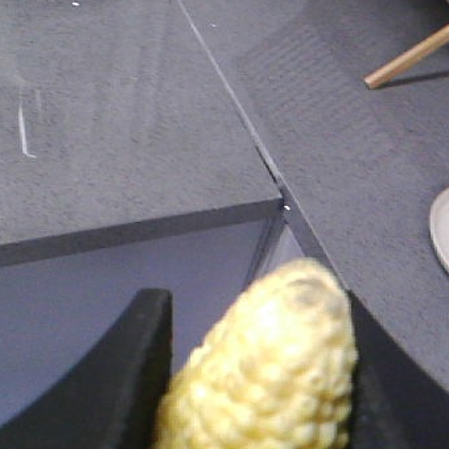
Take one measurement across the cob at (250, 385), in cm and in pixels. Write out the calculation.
Physical size ≈ 2.4 cm
Endpoints: (169, 385), (350, 385)
Size in the image = 350 - 169 = 181 px
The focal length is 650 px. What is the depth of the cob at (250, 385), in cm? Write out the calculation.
Depth = focal length · physical size / size in the image = 650 · 2.4 / 181 = 8.6 cm
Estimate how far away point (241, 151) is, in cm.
79.1
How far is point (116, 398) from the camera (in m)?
0.082
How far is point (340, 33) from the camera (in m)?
1.023
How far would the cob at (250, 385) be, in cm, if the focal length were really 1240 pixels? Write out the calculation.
Depth = focal length · physical size / size in the image = 1240 · 2.4 / 181 = 16.4 cm
